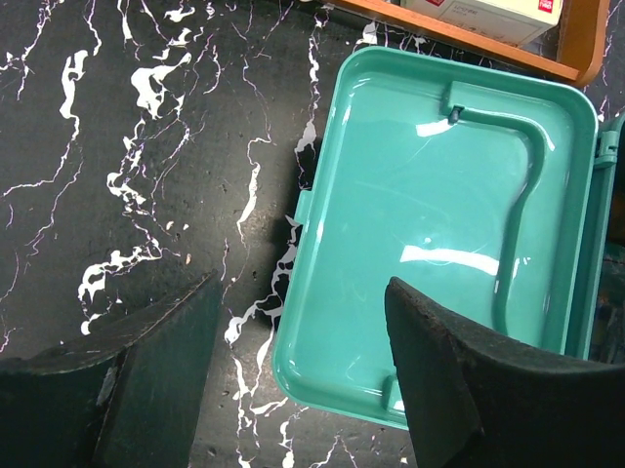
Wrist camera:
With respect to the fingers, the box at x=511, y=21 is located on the right.
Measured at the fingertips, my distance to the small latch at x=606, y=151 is twenty centimetres.
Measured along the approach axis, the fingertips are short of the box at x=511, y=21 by twenty-four centimetres.
